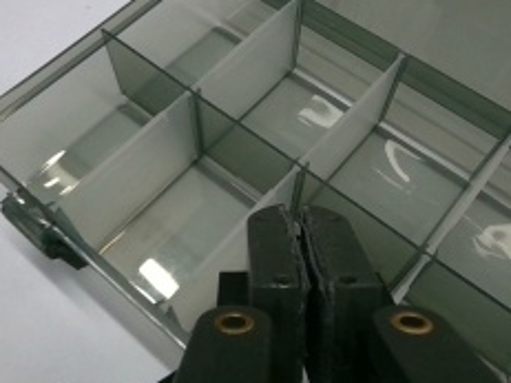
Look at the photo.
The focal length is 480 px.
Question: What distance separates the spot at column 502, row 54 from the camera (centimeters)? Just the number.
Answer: 23.6

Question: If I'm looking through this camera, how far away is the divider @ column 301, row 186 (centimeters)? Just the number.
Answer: 16.4

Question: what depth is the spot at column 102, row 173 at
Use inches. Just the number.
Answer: 6.1

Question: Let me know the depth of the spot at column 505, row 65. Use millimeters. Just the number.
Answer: 233

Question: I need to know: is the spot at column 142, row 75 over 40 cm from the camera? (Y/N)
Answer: N

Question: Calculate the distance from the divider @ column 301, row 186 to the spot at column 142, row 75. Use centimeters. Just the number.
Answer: 7.8

